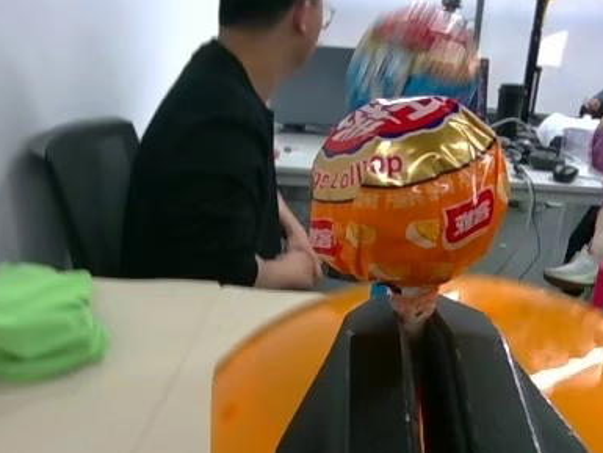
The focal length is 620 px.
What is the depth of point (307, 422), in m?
0.071
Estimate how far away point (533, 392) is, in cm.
7.5
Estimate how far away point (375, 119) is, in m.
0.085
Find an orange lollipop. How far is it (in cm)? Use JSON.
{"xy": [409, 190], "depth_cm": 7.9}
